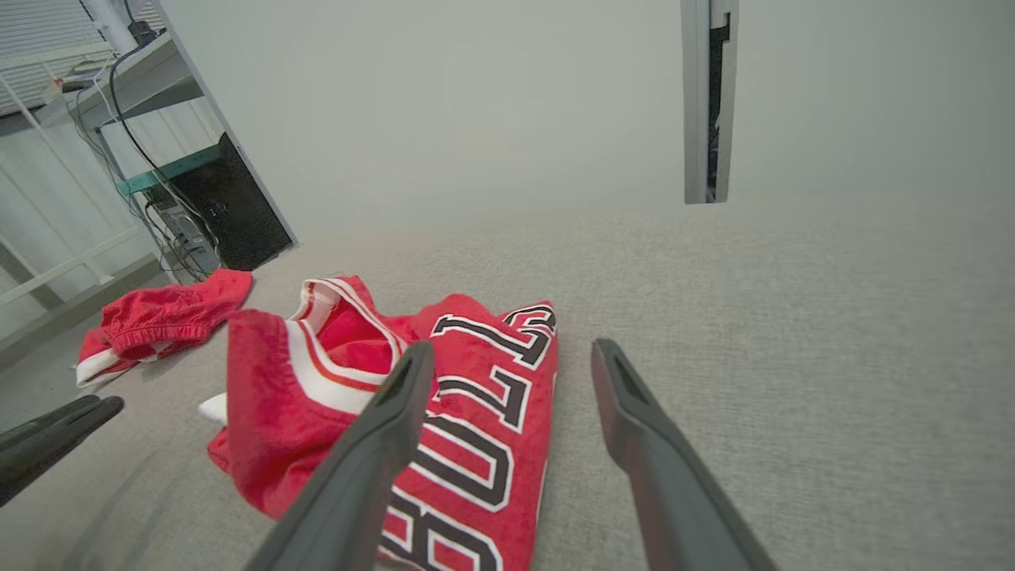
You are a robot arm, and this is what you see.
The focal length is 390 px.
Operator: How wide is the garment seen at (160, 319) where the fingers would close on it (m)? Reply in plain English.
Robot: Somewhere near 0.069 metres.
